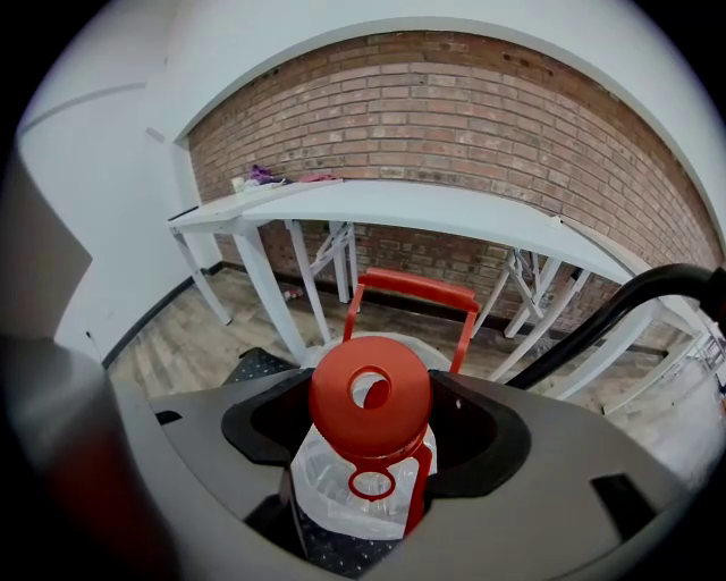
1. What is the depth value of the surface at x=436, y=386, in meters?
The distance between the lens and the surface at x=436, y=386 is 0.078 meters.
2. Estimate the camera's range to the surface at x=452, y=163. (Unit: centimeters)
The distance between the lens and the surface at x=452, y=163 is 56.1 centimeters.
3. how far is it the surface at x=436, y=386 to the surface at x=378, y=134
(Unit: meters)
A straight line from the surface at x=436, y=386 to the surface at x=378, y=134 would be 0.866 meters long.
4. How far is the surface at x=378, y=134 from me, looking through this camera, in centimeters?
Measured from the camera, the surface at x=378, y=134 is 57.5 centimeters away.
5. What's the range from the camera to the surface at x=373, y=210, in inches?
Looking through the camera, the surface at x=373, y=210 is about 9.2 inches away.
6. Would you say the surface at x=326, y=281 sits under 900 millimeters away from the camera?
No
